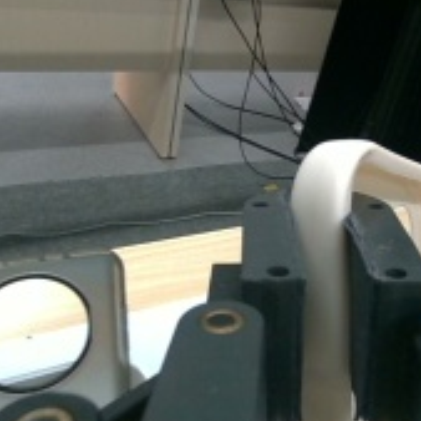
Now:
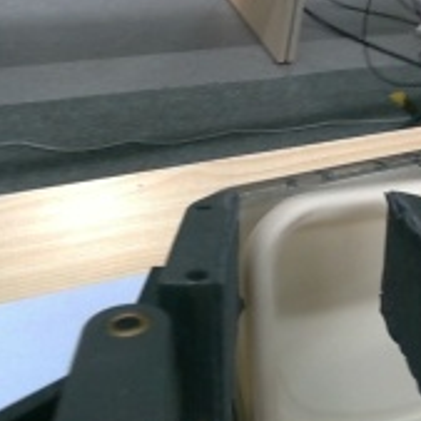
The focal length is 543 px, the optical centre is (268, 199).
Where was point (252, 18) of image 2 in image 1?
[139, 116]
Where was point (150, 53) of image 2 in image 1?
[37, 148]
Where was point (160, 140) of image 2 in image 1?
[40, 232]
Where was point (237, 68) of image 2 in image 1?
[122, 162]
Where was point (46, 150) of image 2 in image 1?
out of view
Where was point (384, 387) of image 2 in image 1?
hidden
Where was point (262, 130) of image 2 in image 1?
[142, 221]
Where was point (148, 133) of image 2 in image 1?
[28, 225]
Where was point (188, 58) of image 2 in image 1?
[74, 153]
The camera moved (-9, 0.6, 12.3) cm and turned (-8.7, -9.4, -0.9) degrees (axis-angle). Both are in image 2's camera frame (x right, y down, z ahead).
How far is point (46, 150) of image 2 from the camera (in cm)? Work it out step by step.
Same point in image 1: out of view, so can't triangulate
Estimated depth ≈ 134.8 cm
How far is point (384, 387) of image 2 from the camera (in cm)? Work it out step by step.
Same point in image 1: hidden, so can't triangulate
Estimated depth ≈ 11.9 cm
